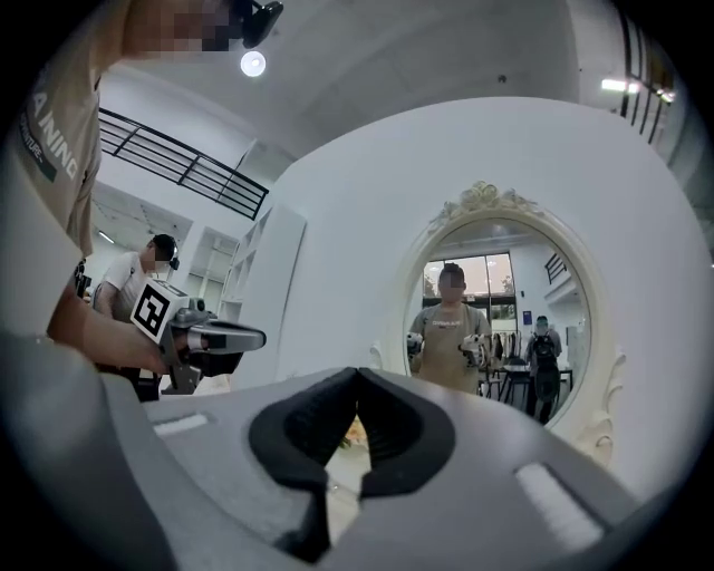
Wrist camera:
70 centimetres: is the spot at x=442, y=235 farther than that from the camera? No.
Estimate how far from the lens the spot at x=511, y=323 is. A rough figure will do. Depth: 33 centimetres.
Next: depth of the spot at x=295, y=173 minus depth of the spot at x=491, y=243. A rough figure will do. Depth difference is 171 centimetres.
